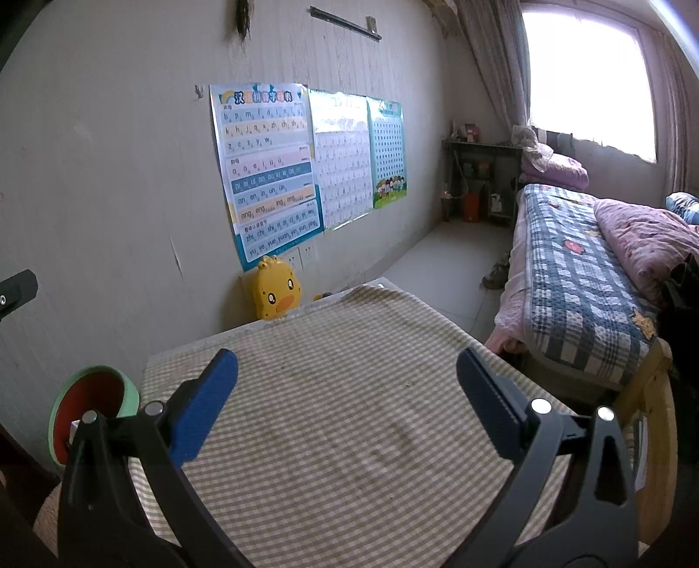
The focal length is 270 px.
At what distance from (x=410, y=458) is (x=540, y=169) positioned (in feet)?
6.79

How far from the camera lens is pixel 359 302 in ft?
1.71

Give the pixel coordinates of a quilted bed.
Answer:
(581, 284)

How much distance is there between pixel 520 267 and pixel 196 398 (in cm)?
68.7

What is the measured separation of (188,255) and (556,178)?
2227 millimetres

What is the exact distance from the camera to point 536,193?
130.8 cm

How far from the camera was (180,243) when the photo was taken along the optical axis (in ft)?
2.04

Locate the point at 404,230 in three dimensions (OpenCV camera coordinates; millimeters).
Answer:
(364, -281, 1683)

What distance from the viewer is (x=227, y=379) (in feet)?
0.32

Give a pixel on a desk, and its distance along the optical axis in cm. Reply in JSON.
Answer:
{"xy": [350, 415], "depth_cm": 30.3}

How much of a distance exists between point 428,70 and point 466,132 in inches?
29.64

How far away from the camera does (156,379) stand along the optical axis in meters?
0.35

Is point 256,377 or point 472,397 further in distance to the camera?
point 256,377

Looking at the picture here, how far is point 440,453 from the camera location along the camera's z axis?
0.24m

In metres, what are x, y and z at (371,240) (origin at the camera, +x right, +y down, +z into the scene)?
(0.123, -0.176, 1.389)

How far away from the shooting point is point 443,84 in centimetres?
184.3

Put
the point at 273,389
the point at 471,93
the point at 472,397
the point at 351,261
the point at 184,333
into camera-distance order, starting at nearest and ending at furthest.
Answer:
1. the point at 472,397
2. the point at 273,389
3. the point at 184,333
4. the point at 351,261
5. the point at 471,93

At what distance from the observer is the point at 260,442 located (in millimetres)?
270

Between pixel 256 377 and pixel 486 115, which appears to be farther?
pixel 486 115
